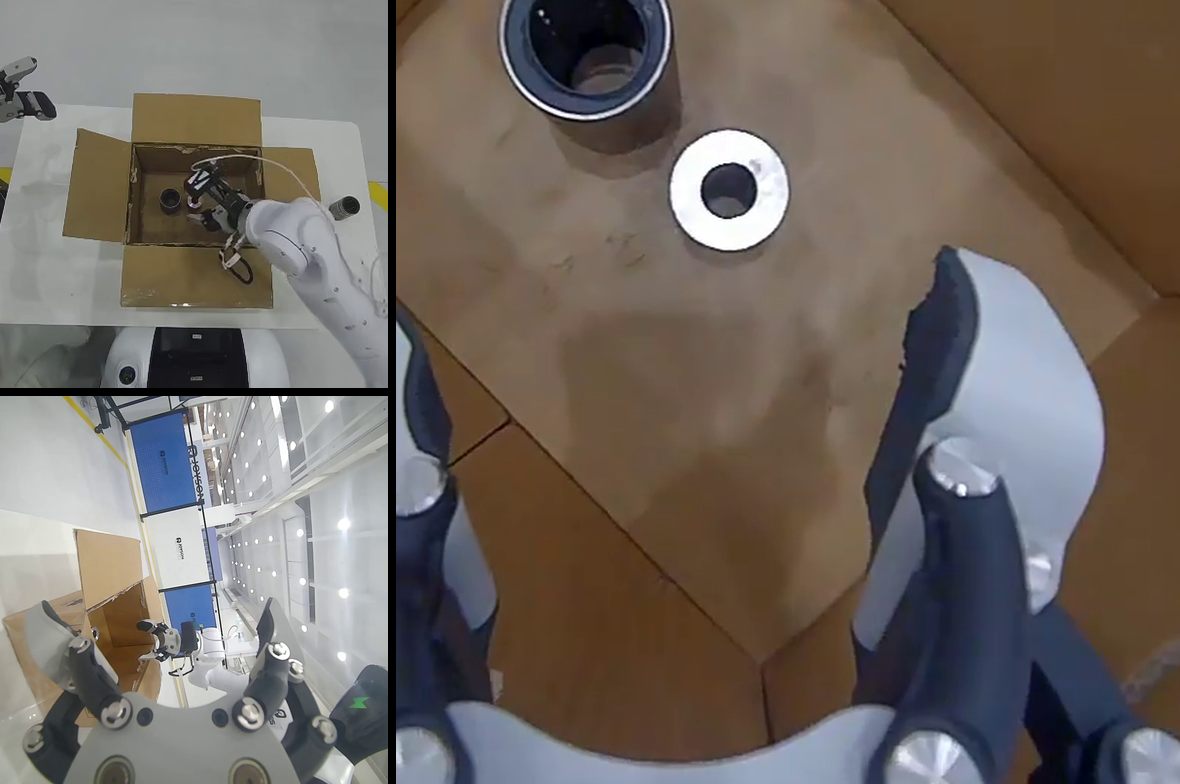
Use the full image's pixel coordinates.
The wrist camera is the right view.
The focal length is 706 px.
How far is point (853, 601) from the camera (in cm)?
26.6
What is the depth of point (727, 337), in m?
0.28
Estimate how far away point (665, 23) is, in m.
0.20
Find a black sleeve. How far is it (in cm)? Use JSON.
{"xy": [588, 28], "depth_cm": 23.6}
